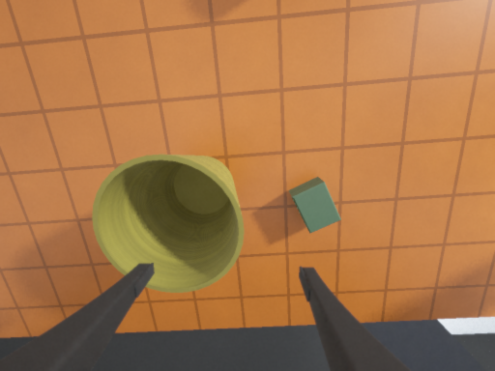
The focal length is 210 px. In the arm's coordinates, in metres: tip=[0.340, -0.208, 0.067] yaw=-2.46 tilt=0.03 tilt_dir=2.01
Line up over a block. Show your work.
Block: pixel (314, 204)
Where the gripper would land: (235, 221)
Gap right in the image: about 0.068 m
Gap up in the image: about -0.002 m
Image right, in the arm's axes = (cos(yaw), sin(yaw)) = (cos(-2.46), sin(-2.46)) = (-0.777, -0.630)
Image up, in the arm's axes = (-sin(yaw), cos(yaw)) = (0.630, -0.777)
Move = gap right * image right + gap up * image up = 0.068 * (-0.777, -0.630) + (-0.002) * (0.630, -0.777) = (-0.054, -0.041) m
New position = tip + move = (0.340, -0.208) + (-0.054, -0.041) = (0.286, -0.249) m
Length of the move = sqrt((-0.054)^2 + (-0.041)^2) = 0.068 m
Already lined up (within 0.02 m)? 0.068 >= 0.02, so no
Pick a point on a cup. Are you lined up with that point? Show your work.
Cup: pixel (170, 219)
Where the gripper would land: (235, 221)
Gap right in the image: about -0.059 m
Gap up in the image: about -0.016 m
Image right, in the arm's axes = (cos(yaw), sin(yaw)) = (cos(-2.46), sin(-2.46)) = (-0.777, -0.630)
Image up, in the arm's axes = (-sin(yaw), cos(yaw)) = (0.630, -0.777)
Move = gap right * image right + gap up * image up = -0.059 * (-0.777, -0.630) + (-0.016) * (0.630, -0.777) = (0.036, 0.050) m
New position = tip + move = (0.340, -0.208) + (0.036, 0.050) = (0.376, -0.158) m
Length of the move = sqrt(0.036^2 + 0.050^2) = 0.062 m
Lined up (within 0.02 m)? 0.062 >= 0.02, so no
